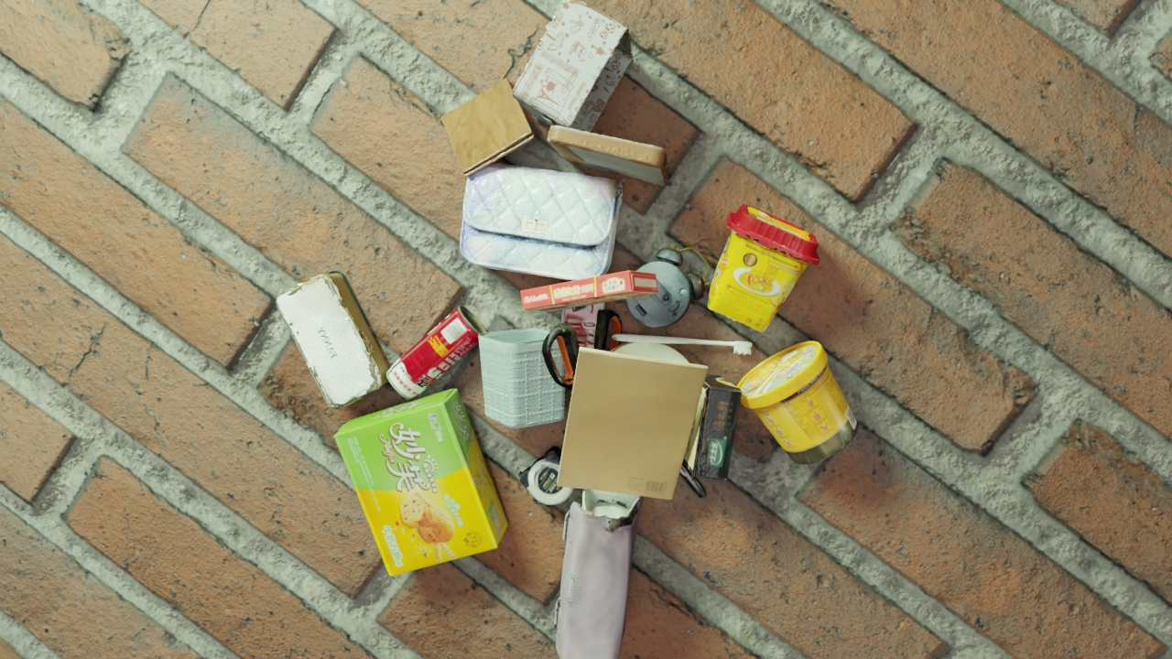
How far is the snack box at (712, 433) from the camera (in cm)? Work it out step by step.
Opposite edges: (722, 378), (703, 477)
Actual size ~ 12.4 cm
Apparent size = sqrt((722 - 703)**2 + (477 - 378)**2) = 101 px
Focal length ~ 840 px
Depth = focal length * actual size / apparent size = 840 * 12.4 / 101 = 103.1 cm
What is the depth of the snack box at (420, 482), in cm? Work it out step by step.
Opposite edges: (392, 406), (450, 561)
Actual size ~ 21.5 cm
Apparent size = sqrt((450 - 392)**2 + (561 - 406)**2) = 165 px
Depth = focal length * actual size / apparent size = 840 * 21.5 / 165 = 109.5 cm
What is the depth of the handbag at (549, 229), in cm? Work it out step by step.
Opposite edges: (462, 210), (616, 232)
Actual size ~ 19.4 cm
Apparent size = sqrt((616 - 462)**2 + (232 - 210)**2) = 156 px
Depth = focal length * actual size / apparent size = 840 * 19.4 / 156 = 104.5 cm
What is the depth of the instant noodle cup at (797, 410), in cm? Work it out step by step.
Opposite edges: (771, 355), (823, 460)
Actual size ~ 14.4 cm
Apparent size = sqrt((823 - 771)**2 + (460 - 355)**2) = 117 px
Depth = focal length * actual size / apparent size = 840 * 14.4 / 117 = 103.4 cm
